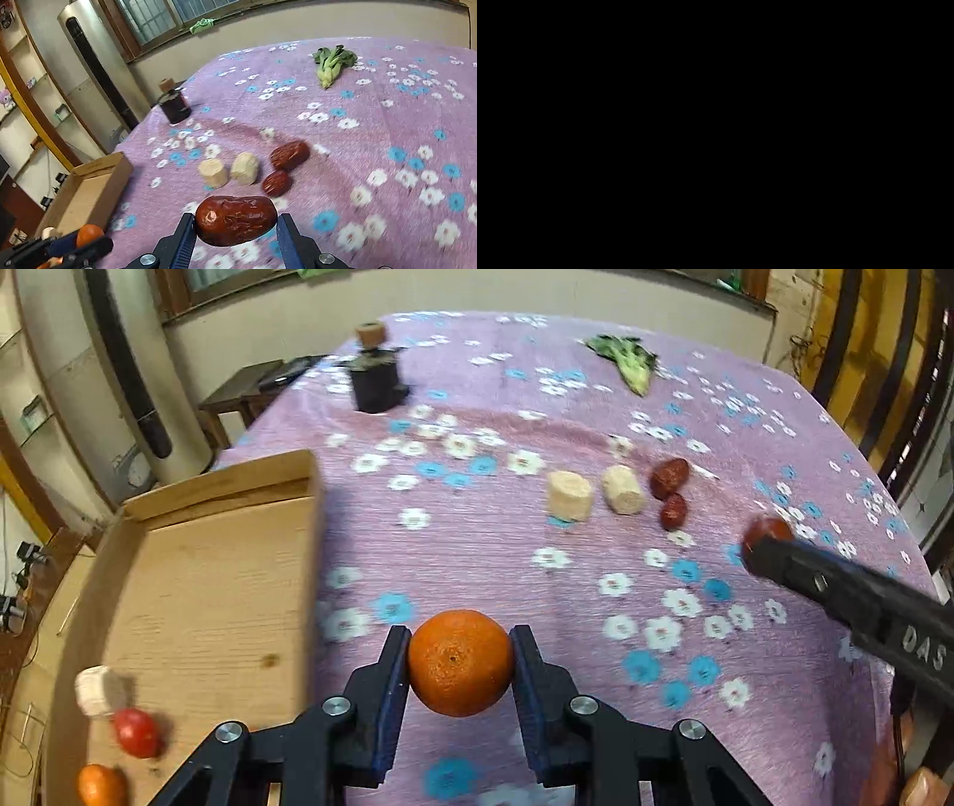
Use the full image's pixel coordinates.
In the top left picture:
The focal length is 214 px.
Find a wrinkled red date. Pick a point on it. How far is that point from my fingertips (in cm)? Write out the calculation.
Where the fingertips would meet: pixel (237, 222), depth ≈ 12.9 cm
Wrinkled red date: pixel (236, 219), depth ≈ 11.3 cm
Ahead = object depth - fingertip depth = 11.3 - 12.9 = -1.6 cm
Right of the fingertips ≈ -0.1 cm
Down from the fingertips ≈ -0.6 cm
Straight-line distance = √(ahead² + right² + down²) = √((-1.6)² + (-0.1)² + (-0.6)²) = 1.7 cm
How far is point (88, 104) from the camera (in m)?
1.713
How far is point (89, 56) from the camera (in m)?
1.363
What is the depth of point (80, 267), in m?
0.122
